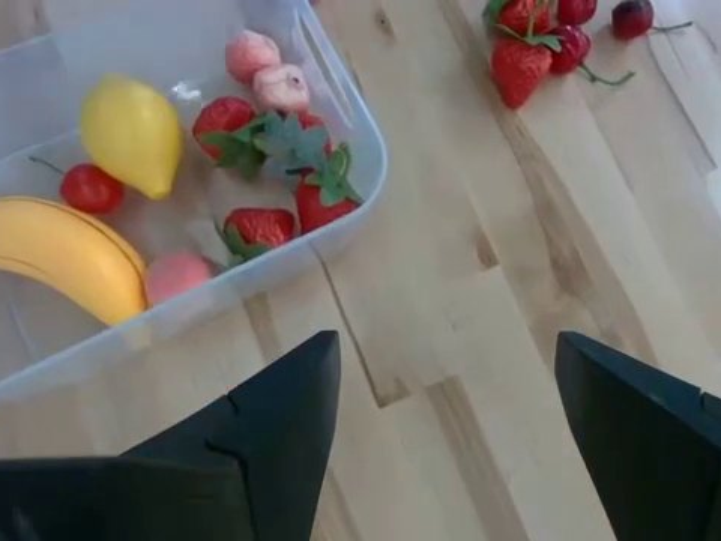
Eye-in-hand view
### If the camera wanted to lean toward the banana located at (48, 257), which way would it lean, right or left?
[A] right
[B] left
B

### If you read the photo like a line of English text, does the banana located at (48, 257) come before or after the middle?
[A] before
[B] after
A

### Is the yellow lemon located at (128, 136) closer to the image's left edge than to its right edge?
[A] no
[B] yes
B

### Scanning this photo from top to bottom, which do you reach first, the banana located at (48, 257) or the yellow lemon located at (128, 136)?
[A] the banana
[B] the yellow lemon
B

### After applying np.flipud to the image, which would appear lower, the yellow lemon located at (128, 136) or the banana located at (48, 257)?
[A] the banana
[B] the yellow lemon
B

